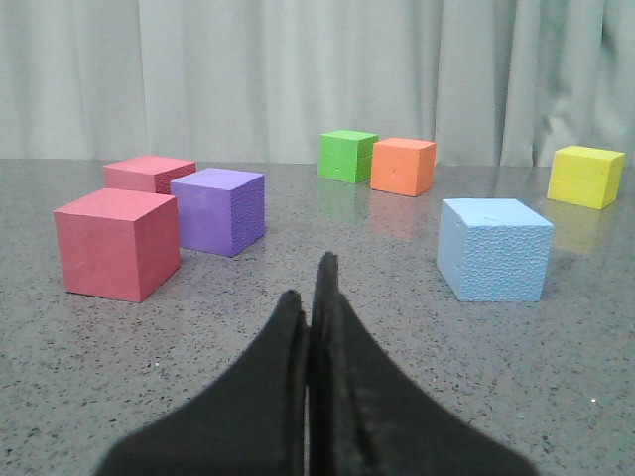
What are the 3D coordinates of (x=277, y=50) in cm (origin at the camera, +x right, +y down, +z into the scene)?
(-6.1, -24.7, 72.5)

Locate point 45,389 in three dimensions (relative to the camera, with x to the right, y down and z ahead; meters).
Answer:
(-0.142, 0.090, 0.255)

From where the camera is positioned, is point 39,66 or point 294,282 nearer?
point 294,282

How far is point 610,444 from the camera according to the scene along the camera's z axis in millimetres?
227

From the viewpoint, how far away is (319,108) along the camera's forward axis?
2.460 feet

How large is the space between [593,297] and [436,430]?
0.355 metres

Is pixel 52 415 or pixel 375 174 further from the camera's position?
pixel 375 174

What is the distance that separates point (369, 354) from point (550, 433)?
193 millimetres

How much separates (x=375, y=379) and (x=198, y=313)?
268 mm

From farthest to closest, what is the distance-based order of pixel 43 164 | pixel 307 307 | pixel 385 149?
pixel 43 164
pixel 385 149
pixel 307 307

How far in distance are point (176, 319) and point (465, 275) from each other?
202 mm

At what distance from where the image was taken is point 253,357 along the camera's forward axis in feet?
0.284

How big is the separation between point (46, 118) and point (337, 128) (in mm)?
444

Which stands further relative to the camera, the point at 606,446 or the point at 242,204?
the point at 242,204

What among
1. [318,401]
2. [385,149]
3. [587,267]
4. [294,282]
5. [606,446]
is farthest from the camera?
[385,149]

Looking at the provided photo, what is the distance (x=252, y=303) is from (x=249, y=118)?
1.522ft

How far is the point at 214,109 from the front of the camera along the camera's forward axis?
0.744 metres

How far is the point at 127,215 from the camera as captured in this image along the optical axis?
330 millimetres

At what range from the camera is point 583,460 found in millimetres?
218

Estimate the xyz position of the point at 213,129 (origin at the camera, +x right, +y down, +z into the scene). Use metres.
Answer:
(-0.161, -0.134, 0.752)

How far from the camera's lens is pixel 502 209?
36.8 cm

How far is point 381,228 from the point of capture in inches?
19.41

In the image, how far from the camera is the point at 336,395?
0.255 feet
